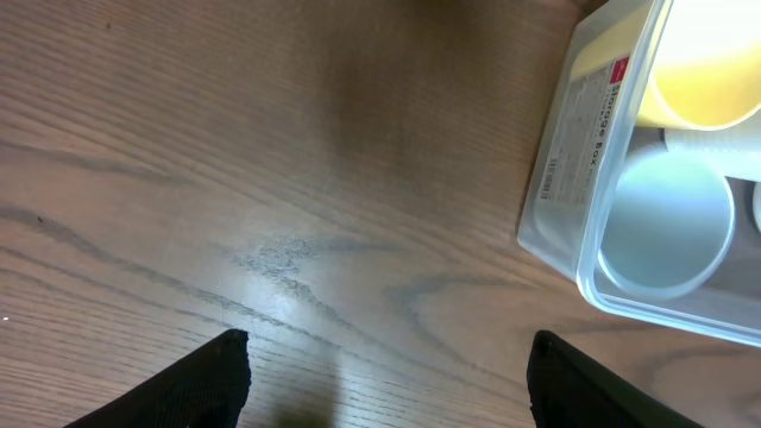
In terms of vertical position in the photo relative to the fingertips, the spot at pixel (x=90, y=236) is further up.
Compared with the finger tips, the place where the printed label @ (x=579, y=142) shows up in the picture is higher.
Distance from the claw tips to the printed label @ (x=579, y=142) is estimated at 174 mm.
